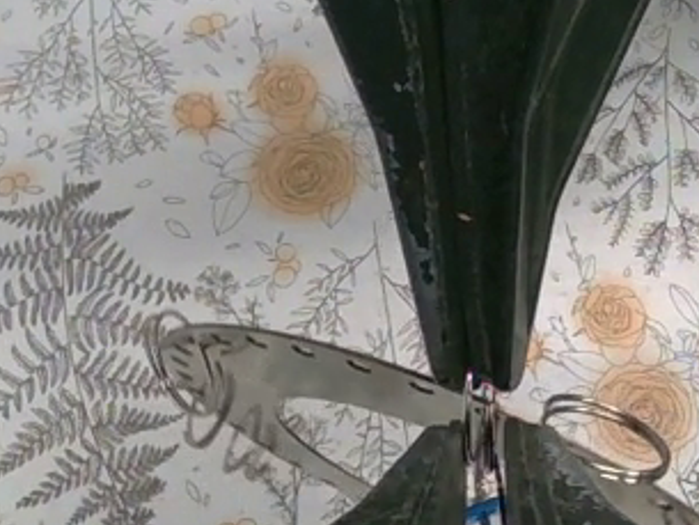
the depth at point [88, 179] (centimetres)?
43.5 cm.

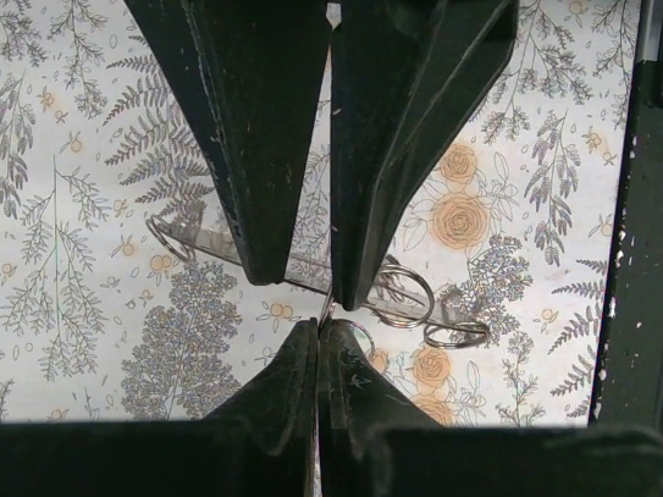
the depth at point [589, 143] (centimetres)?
37.3 cm.

